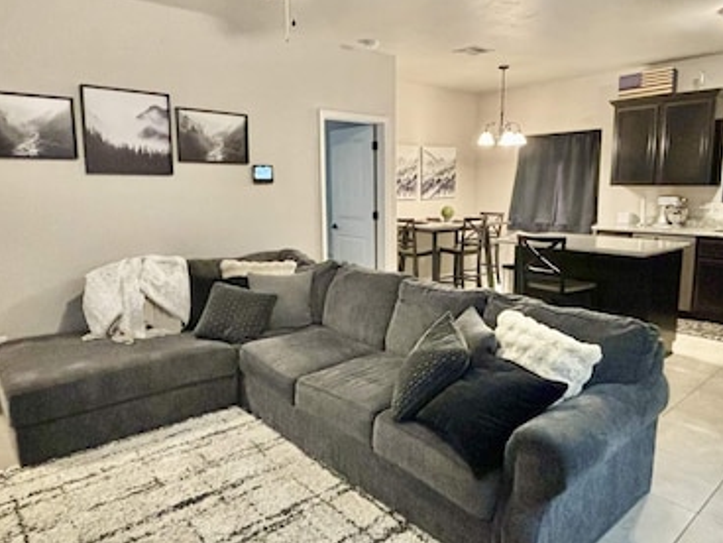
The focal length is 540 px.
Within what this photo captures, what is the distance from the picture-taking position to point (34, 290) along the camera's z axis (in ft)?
11.0

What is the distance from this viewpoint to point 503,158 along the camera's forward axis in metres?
7.18

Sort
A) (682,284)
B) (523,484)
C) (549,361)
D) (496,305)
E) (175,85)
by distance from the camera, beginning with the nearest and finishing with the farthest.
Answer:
1. (523,484)
2. (549,361)
3. (496,305)
4. (175,85)
5. (682,284)

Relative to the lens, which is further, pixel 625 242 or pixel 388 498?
pixel 625 242

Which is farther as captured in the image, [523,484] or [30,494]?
[30,494]

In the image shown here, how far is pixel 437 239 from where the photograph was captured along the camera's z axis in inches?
241

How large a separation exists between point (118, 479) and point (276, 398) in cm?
79

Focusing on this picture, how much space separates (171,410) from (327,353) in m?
0.90

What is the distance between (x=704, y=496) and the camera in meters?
2.33

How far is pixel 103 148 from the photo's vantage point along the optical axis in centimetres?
349

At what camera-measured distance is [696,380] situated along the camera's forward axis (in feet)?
11.8

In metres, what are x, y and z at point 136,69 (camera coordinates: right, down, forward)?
(-1.48, -1.33, 3.57)

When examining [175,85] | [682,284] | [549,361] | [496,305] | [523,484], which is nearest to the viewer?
[523,484]

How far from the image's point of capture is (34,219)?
10.9 ft

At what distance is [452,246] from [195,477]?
4.49 m

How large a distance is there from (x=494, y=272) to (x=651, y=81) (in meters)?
2.61

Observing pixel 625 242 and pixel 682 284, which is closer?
pixel 625 242

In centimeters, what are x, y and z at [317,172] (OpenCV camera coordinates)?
(-37, -84, 456)

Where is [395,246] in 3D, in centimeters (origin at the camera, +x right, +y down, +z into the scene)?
(35, -25, 534)

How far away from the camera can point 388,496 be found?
2.21 m

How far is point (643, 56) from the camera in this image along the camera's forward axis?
16.7ft

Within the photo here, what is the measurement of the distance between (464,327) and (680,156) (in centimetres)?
411

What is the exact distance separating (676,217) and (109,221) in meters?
5.16
